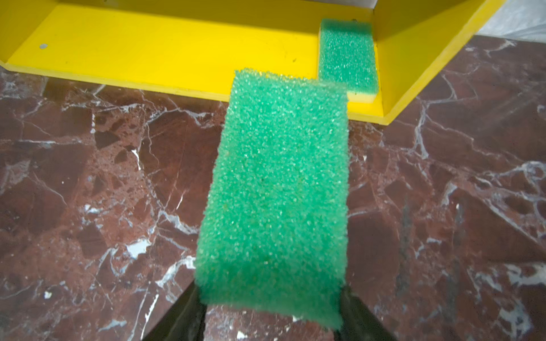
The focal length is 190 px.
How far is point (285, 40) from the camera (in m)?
0.275
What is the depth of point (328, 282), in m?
0.082
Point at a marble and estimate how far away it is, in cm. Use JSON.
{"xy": [109, 153], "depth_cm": 22.0}
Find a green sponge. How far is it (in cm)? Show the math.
Position in the image: (272, 261)
Edge pixels: (211, 185), (346, 207)
Size in pixels = √((346 − 211)² + (207 − 185)²) = 137 px
Actual size ≈ 6.7 cm
Depth = focal length × actual size ÷ size in pixels = 190 × 6.7 ÷ 137 = 9.3 cm
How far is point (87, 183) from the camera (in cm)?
20.6
